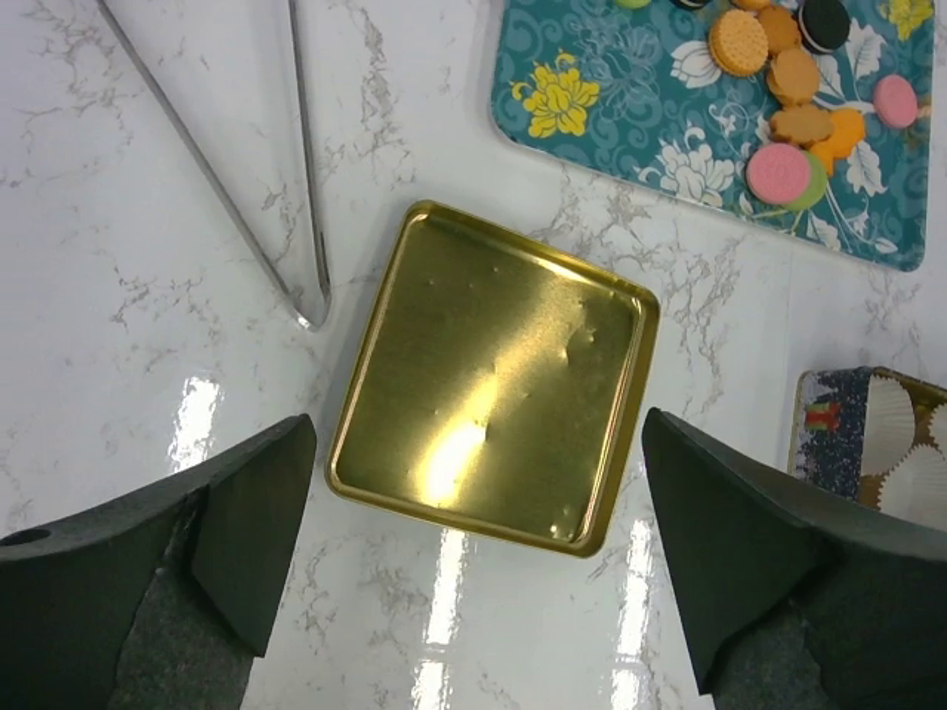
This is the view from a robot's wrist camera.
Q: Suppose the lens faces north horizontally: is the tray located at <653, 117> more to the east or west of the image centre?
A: East
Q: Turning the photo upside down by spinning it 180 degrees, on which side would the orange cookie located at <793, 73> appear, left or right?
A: Left
